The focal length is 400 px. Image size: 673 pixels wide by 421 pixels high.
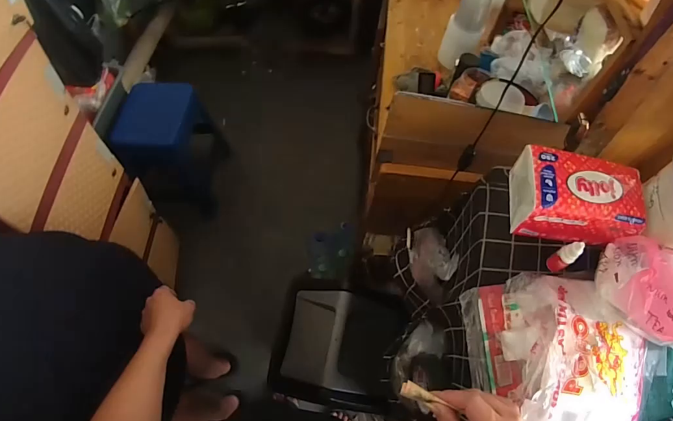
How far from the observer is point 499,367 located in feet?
1.415

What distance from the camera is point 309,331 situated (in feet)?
3.104

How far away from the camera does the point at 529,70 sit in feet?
2.432

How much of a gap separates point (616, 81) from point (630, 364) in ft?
1.272

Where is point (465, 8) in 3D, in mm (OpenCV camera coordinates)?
(297, -480, 828)

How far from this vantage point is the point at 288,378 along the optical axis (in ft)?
2.930

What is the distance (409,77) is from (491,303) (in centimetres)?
62.3

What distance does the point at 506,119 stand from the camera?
0.580 m

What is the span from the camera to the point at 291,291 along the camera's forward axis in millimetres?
1037

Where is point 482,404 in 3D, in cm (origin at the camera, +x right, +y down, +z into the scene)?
(13.2, 18.6, 32.8)

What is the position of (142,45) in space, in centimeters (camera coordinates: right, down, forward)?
(-100.9, -80.9, 174.0)

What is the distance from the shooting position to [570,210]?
1.415ft

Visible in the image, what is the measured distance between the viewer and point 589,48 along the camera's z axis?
618 mm

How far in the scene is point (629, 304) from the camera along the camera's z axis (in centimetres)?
39.7

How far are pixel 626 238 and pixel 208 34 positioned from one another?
2100 millimetres
